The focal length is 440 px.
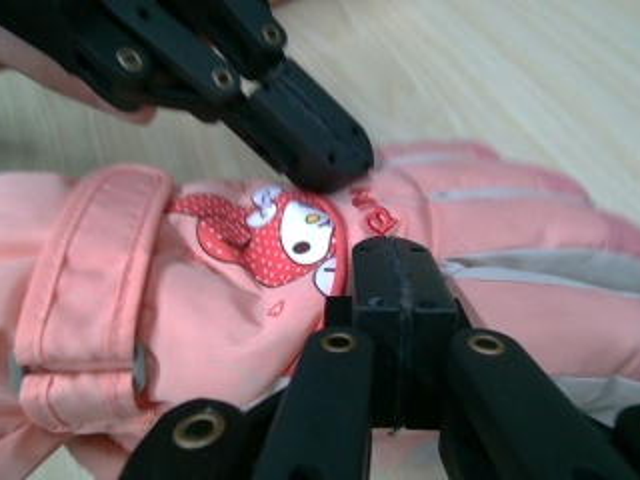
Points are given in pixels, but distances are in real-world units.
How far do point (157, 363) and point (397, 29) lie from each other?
0.259 metres

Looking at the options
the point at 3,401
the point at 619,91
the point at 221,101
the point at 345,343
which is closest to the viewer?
the point at 345,343

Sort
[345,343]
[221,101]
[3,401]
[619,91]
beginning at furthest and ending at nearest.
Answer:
[619,91] → [221,101] → [3,401] → [345,343]

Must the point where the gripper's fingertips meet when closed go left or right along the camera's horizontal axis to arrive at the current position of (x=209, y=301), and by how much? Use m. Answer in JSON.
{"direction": "left", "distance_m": 0.037}

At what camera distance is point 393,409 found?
76 mm

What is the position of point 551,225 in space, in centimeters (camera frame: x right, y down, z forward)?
(5.8, -0.4, 10.5)

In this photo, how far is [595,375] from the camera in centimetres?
9.1

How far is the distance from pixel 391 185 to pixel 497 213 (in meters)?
0.028

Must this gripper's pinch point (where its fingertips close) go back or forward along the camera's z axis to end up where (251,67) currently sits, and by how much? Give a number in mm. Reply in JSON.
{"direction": "forward", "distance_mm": 20}

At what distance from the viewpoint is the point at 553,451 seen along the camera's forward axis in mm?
46

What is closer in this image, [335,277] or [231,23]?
[335,277]

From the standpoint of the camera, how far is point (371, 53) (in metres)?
0.266

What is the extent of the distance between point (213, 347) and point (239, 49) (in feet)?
0.299

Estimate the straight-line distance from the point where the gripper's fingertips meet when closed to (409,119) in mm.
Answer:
145

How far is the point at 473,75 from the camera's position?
24.3cm

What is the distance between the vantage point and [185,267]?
0.094 meters

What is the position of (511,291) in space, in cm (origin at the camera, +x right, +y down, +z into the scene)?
(4.2, 1.1, 9.4)

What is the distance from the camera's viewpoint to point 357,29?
0.280 metres

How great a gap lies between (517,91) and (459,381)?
0.216 meters

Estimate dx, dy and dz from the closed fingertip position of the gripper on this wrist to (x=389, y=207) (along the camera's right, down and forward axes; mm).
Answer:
(2, -15, -5)

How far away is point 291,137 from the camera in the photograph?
124 millimetres

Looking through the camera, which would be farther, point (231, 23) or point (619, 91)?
point (619, 91)

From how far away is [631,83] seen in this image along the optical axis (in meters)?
0.222

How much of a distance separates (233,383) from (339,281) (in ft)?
0.095

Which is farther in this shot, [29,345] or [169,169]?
[169,169]

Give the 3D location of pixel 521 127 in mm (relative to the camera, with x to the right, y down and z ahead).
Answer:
(104, -58, 219)
